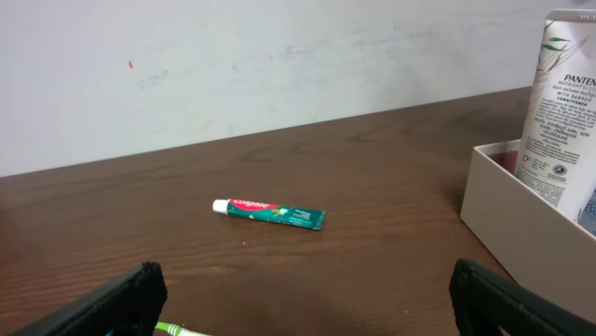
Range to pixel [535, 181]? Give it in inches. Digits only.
9
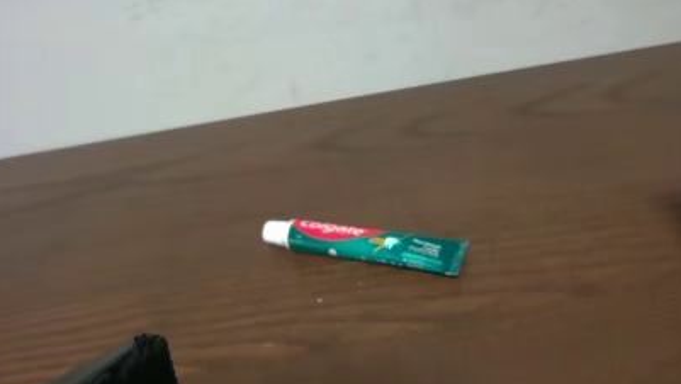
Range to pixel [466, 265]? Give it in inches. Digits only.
14
